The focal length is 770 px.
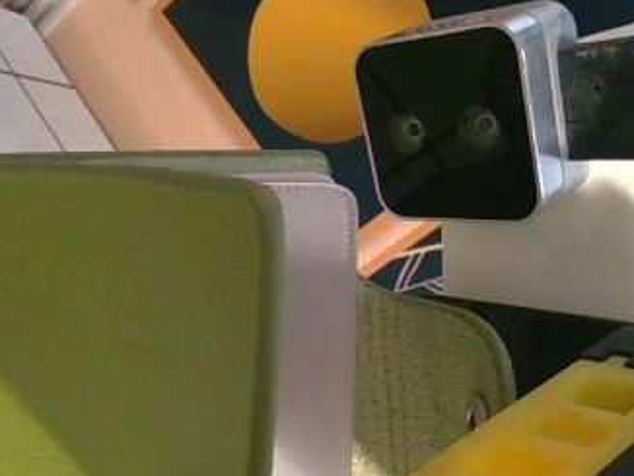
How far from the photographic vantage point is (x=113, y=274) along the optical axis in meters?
0.096

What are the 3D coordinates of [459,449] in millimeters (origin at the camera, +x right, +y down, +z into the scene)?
(20, 31, 113)

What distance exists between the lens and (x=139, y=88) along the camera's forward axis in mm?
813

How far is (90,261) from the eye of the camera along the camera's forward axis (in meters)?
0.099

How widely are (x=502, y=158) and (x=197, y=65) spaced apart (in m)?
0.667

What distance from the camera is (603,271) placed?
173 mm

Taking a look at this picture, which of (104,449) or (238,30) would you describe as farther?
(238,30)

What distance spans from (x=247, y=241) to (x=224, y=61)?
2.423 ft

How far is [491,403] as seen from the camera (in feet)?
0.551

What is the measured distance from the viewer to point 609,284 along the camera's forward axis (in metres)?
0.172

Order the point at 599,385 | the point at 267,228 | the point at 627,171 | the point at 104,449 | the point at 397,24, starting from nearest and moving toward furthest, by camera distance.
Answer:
1. the point at 267,228
2. the point at 104,449
3. the point at 599,385
4. the point at 627,171
5. the point at 397,24

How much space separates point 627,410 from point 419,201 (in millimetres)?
76

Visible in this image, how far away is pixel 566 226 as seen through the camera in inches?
6.93

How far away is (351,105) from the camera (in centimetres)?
75.8

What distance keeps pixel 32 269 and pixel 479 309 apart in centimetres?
10.8

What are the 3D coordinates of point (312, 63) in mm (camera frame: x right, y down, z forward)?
(-7, -170, 766)

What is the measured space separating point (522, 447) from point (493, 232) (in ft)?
0.268

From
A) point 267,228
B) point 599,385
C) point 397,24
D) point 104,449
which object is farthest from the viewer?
point 397,24

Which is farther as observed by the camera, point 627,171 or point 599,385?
point 627,171

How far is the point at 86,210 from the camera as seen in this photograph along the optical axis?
98 millimetres

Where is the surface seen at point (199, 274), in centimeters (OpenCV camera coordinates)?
(-1.3, 0.4, 8.4)

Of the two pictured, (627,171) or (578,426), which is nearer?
(578,426)
